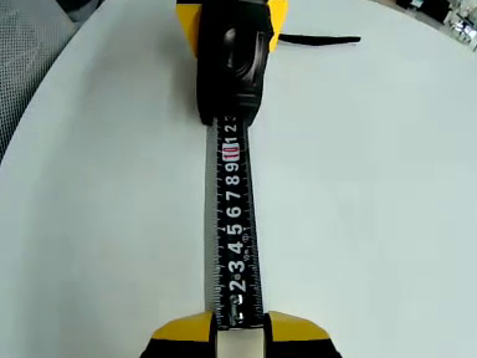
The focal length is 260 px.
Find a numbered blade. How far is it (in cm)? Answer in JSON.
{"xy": [236, 281], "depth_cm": 12.5}
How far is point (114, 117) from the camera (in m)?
0.179
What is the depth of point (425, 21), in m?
2.592
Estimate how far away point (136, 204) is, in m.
0.150
